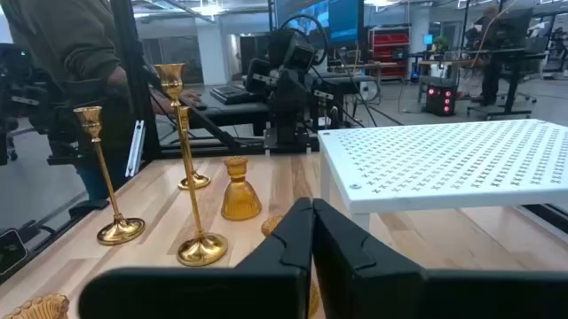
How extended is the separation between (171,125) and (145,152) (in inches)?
5.68

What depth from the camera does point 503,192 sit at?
8.56 inches

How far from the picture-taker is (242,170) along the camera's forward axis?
1.506 ft

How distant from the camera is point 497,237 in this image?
38.7 cm

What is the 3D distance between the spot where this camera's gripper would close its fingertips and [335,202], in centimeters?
40.3

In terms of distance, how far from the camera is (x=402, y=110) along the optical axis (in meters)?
5.120

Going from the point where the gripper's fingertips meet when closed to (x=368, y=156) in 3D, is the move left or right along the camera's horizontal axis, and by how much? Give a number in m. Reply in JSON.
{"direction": "right", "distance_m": 0.079}

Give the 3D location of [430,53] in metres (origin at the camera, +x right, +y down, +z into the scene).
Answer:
(2.354, -1.745, 4.621)

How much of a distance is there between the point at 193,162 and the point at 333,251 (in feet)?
2.321

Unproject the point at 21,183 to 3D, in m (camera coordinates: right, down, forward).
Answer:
(-2.563, 0.220, 2.770)

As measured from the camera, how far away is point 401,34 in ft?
15.109

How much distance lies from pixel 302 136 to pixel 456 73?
189.84 inches

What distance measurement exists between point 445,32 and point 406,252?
17.100 feet

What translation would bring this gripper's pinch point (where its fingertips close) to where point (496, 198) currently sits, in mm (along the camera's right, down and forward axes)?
(151, 10, 109)

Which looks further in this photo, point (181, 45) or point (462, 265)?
point (181, 45)

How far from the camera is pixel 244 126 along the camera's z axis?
1097 millimetres

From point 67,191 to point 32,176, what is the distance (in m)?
0.747

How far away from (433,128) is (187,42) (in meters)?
4.545

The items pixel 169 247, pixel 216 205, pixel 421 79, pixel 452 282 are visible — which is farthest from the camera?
pixel 421 79

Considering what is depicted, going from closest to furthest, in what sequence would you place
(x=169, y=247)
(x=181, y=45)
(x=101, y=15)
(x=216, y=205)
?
(x=169, y=247) → (x=216, y=205) → (x=101, y=15) → (x=181, y=45)

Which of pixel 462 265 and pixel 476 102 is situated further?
pixel 476 102

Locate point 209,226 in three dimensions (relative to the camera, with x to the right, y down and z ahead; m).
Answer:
(-0.119, 0.103, 0.452)

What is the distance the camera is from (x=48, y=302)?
20.6cm

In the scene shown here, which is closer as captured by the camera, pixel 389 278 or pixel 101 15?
pixel 389 278

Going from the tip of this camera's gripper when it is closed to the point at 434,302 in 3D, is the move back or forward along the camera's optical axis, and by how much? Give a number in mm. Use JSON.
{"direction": "back", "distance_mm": 74}

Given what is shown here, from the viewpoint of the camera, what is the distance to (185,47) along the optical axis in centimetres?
428.5

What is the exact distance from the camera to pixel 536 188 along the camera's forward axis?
220mm
